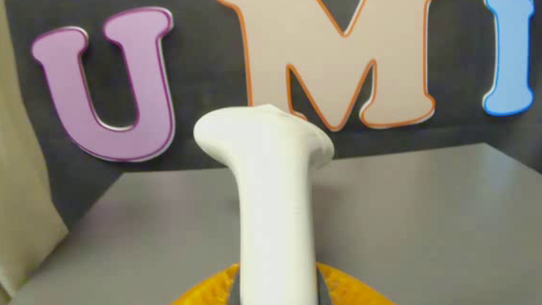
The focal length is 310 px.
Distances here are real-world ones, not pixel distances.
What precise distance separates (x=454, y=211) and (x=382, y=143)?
0.960 feet

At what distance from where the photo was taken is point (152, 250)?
0.239 meters

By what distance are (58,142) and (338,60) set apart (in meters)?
0.561

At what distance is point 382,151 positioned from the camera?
53.7cm

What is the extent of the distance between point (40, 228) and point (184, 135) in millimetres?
332

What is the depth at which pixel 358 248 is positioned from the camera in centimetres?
22.4

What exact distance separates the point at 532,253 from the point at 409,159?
0.227m

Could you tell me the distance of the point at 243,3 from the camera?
0.421 meters

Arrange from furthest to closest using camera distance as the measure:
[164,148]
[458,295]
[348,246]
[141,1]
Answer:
1. [164,148]
2. [141,1]
3. [348,246]
4. [458,295]

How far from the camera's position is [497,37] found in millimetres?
438

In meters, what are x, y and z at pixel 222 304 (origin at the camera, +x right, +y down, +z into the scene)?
(-0.019, 0.067, 0.105)

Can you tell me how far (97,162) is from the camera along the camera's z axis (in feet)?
1.818

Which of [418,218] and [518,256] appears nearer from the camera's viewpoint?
[518,256]

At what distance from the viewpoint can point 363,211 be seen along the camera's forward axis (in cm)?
27.4

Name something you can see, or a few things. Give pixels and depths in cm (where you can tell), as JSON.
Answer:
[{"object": "cream-white garment steamer", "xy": [273, 237]}, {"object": "grey table", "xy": [430, 218], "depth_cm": 24.8}]

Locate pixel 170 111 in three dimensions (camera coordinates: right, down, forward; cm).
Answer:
(-17.1, -7.8, 50.6)

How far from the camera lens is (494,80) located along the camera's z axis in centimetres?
47.2

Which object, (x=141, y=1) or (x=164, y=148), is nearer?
(x=141, y=1)
